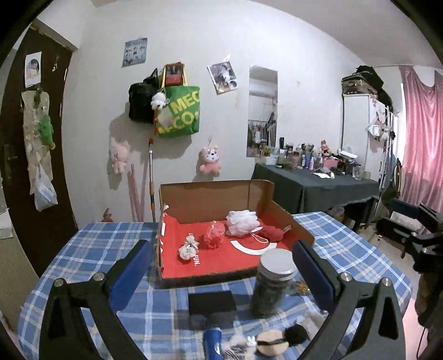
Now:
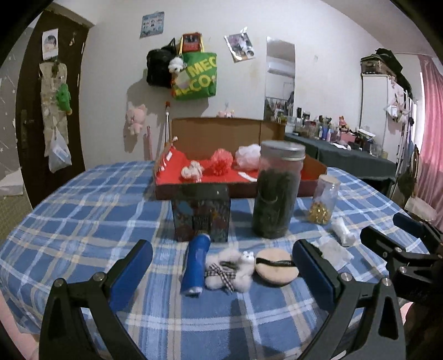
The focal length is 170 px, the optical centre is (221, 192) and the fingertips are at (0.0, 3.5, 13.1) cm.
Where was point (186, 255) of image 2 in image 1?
[204, 343]
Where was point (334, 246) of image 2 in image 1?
[316, 316]
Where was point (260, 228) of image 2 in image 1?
[257, 311]
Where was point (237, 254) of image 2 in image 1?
[243, 340]
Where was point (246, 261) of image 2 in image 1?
[250, 346]
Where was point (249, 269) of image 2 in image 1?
[253, 350]
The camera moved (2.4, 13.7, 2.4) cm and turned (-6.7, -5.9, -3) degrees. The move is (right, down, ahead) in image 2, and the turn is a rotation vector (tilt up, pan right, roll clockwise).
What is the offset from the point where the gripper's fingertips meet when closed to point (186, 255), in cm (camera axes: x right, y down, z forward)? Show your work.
In image 1: (204, 343)
Lens distortion: too large to triangulate
Estimated depth ~ 19.3 cm
Right of the camera ~ -4.4 cm
Down from the camera ~ 7.7 cm
Offset = (right, down, depth) - fingertips = (-4.4, 7.7, 19.3) - (0.0, 3.5, 13.1) = (-4.4, 4.2, 6.2) cm
Would closing now pinch that exact spot? no
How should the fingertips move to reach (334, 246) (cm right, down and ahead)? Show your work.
In image 1: (316, 316)
Lens distortion: too large to triangulate
Estimated depth ~ 19.1 cm
Right of the camera ~ 15.8 cm
Down from the camera ~ 7.6 cm
Offset = (right, down, depth) - fingertips = (15.8, 7.6, 19.1) - (0.0, 3.5, 13.1) = (15.8, 4.1, 6.0) cm
Would closing now pinch that exact spot? no
